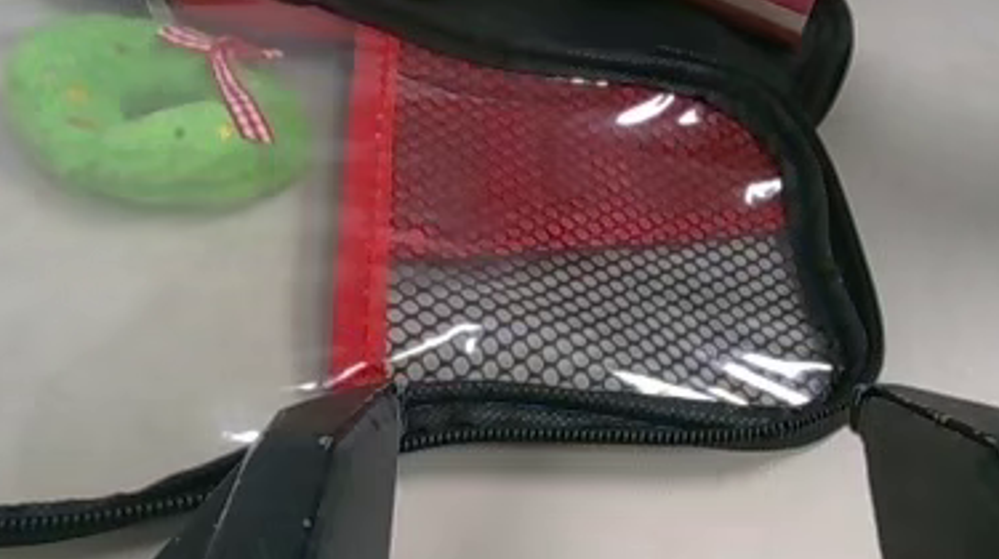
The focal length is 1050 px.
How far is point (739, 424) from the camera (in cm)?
21.5
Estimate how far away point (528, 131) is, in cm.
26.6
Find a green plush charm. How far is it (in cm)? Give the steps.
Pixel: (147, 113)
Opposite edges: (9, 102), (304, 120)
Apparent size = √((304 - 9)² + (120 - 102)²) = 296 px
Real size ≈ 6.9 cm
Depth = focal length · real size / apparent size = 1050 · 6.9 / 296 = 24.5 cm
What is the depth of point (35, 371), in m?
0.21
